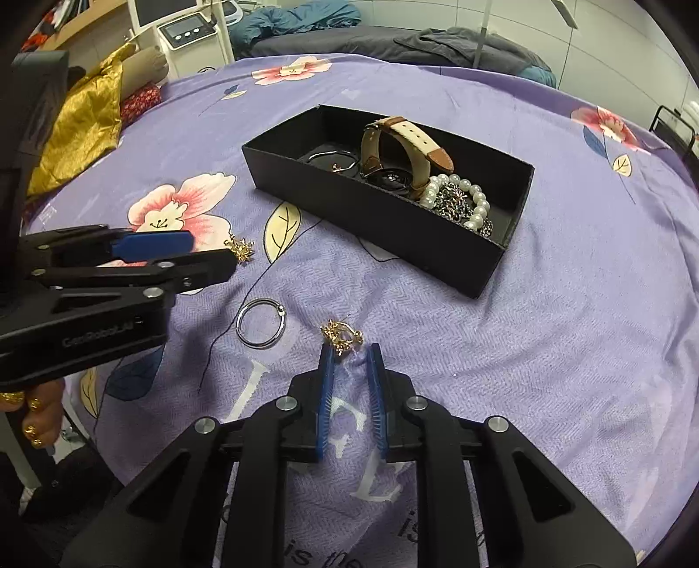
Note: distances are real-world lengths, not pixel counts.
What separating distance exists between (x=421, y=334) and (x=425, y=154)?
0.321ft

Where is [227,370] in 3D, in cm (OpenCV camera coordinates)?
(-6.3, 4.6, 12.5)

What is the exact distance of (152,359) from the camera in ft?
0.42

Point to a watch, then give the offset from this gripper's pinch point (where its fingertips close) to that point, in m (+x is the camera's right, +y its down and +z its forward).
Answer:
(396, 157), offset (0.039, -0.142, 0.079)

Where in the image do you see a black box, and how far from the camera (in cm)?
(393,227), 14.1 cm

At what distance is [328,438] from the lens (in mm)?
102

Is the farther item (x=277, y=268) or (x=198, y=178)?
(x=198, y=178)

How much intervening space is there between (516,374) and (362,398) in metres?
0.07

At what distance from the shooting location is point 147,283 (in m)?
0.08

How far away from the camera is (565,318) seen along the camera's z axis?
0.377 feet

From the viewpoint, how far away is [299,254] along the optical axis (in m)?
0.17

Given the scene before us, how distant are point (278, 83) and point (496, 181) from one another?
0.43 m

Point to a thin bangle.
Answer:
(331,157)

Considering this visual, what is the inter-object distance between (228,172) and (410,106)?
0.765 feet

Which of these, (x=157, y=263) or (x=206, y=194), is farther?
(x=206, y=194)

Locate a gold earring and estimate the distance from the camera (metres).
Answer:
(341, 335), 0.129 metres

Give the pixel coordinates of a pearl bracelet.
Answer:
(459, 199)

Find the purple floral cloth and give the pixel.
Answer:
[546,350]

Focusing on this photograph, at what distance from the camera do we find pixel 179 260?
10.6 cm

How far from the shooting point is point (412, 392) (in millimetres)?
87

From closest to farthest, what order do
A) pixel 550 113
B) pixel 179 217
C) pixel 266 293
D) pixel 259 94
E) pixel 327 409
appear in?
pixel 327 409 → pixel 266 293 → pixel 179 217 → pixel 550 113 → pixel 259 94

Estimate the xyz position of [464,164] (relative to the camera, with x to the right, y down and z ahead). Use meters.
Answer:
(0.086, -0.087, 0.173)

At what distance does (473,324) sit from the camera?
0.408ft
